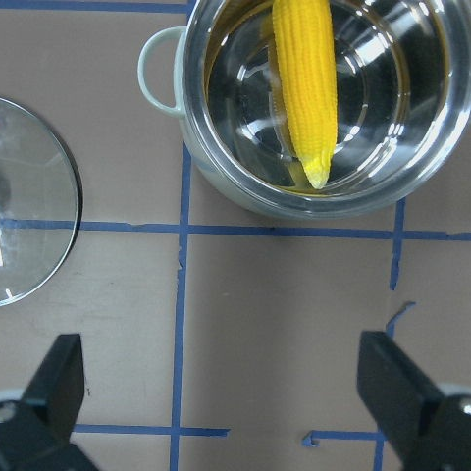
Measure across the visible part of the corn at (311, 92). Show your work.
Real span ≈ 4.6 cm
Opposite edges: (282, 96), (336, 90)
Apparent span = √((336 - 282)² + (96 - 90)²) = 54 px
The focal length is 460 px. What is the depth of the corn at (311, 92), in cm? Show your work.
Depth = focal length · real span / apparent span = 460 · 4.6 / 54 = 39.2 cm
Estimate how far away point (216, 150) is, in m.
0.363
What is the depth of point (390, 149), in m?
0.411
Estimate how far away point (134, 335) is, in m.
0.519
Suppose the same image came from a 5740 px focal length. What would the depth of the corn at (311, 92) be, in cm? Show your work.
Depth = focal length · real span / apparent span = 5740 · 4.6 / 54 = 489.0 cm
